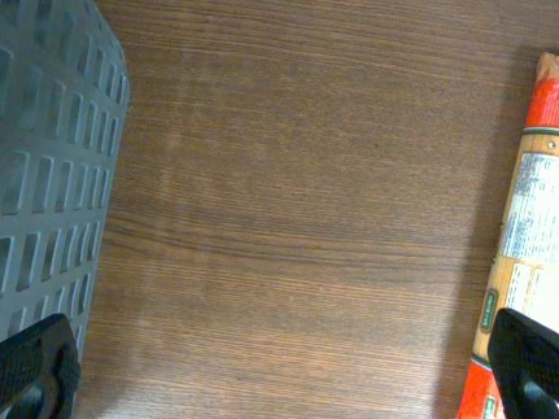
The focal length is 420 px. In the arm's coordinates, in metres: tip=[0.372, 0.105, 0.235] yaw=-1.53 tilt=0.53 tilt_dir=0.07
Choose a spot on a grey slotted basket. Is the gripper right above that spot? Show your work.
Grey slotted basket: pixel (0, 75)
Where the gripper would land: (288, 250)
Gap right in the picture ≈ -0.123 m
Gap up in the picture ≈ 0.085 m
Picture right, in the arm's axes = (cos(yaw), sin(yaw)) = (cos(-1.53), sin(-1.53)) = (0.041, -0.999)
Picture up, in the arm's axes = (-sin(yaw), cos(yaw)) = (0.999, 0.041)
Move = gap right × picture right + gap up × picture up = -0.123 × (0.041, -0.999) + 0.085 × (0.999, 0.041) = (0.080, 0.126) m
Target = tip + move = (0.372, 0.105) + (0.080, 0.126) = (0.452, 0.231) m
Distance to move = √(0.080² + 0.126²) = 0.149 m
Lined up (within 0.02 m)? 0.149 ≥ 0.02, so no
